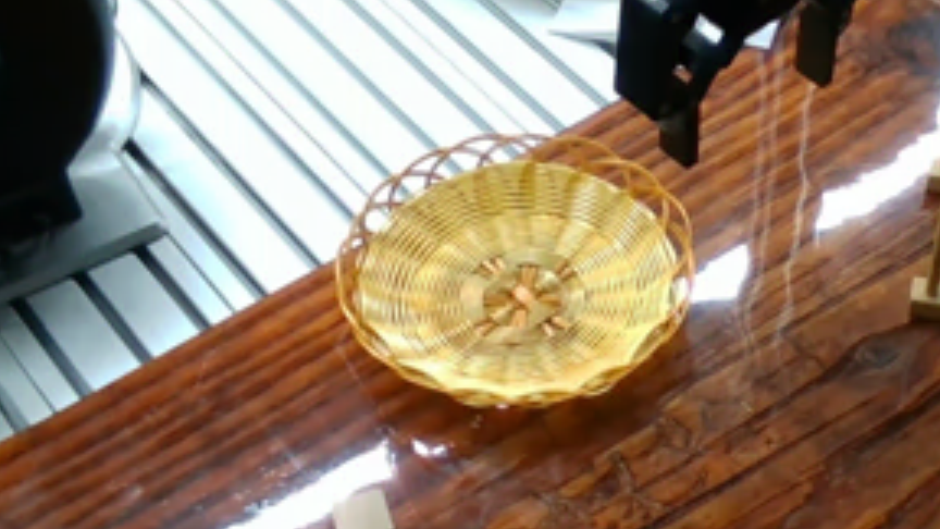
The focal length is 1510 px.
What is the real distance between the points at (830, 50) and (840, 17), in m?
0.02
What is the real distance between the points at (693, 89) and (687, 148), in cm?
3.8
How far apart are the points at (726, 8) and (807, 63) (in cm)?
10.6
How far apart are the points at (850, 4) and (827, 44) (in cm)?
2.4
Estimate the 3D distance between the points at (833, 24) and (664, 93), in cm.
11.3
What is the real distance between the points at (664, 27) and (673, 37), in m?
0.01
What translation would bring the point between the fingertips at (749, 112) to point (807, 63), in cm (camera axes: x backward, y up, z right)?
-1.5, 2.8, 3.0
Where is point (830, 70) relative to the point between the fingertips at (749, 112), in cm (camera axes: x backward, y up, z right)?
-0.6, 2.2, 4.1
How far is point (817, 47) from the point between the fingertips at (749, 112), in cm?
4.7
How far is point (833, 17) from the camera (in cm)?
73.0
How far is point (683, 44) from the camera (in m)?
0.68
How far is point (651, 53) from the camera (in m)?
0.65
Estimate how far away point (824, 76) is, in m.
0.75
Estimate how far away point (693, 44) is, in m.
0.68
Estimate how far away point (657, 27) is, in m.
0.64
